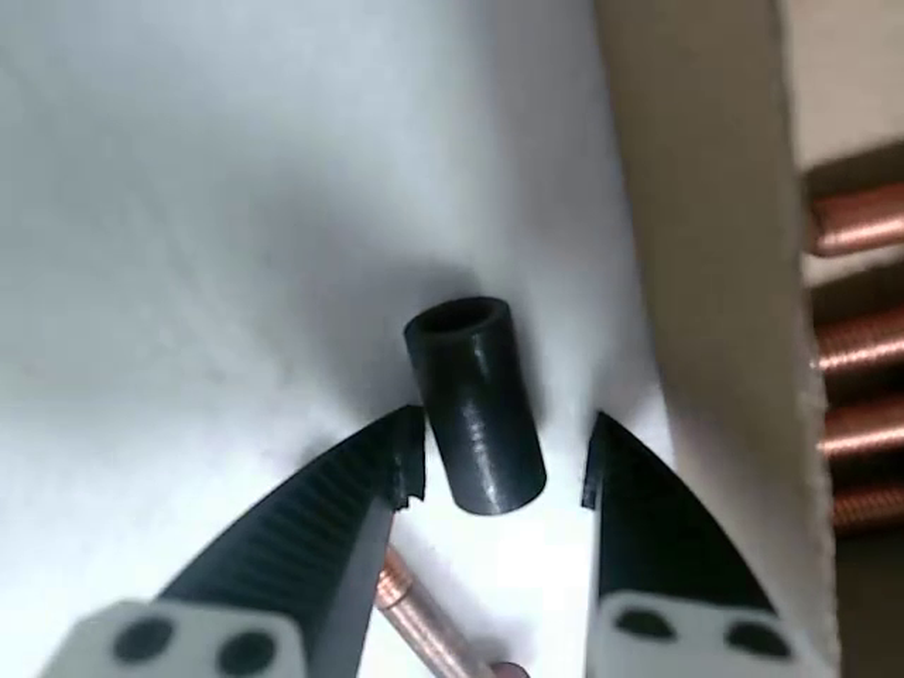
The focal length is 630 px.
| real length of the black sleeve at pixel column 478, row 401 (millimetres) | 42 |
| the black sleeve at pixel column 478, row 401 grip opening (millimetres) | 19 |
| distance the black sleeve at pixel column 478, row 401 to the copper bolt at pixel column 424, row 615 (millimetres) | 57 |
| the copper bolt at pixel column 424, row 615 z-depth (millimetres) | 141 |
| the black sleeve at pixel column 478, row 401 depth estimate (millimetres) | 116 |
